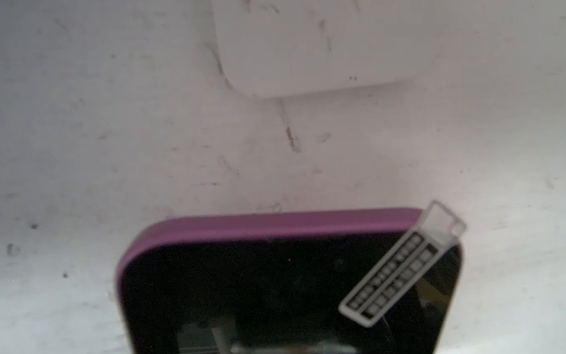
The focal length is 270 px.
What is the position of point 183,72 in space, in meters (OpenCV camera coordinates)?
(-0.027, -0.027, 0.078)

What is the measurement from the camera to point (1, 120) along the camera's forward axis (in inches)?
2.95

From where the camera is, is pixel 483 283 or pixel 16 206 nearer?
pixel 16 206

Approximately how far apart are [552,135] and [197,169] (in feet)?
0.405

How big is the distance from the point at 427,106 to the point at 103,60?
9.6 cm

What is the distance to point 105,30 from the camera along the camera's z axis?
0.075 metres

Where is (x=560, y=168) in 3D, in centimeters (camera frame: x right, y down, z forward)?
(10.3, -0.3, 9.8)

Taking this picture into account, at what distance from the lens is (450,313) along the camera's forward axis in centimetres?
10.3

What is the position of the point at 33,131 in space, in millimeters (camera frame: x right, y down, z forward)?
(-67, -11, 76)

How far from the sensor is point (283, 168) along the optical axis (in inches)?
3.39

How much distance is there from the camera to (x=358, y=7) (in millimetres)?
82

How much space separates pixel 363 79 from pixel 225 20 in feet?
0.140

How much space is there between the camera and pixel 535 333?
0.109 meters

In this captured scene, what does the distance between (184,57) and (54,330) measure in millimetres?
88

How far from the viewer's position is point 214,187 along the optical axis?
84 millimetres

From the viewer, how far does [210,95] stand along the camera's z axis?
0.080 metres

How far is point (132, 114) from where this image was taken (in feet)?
0.257

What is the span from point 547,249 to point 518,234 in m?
0.016

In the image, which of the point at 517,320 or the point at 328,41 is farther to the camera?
the point at 517,320

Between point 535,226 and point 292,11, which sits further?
point 535,226

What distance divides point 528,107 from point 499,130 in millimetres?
13
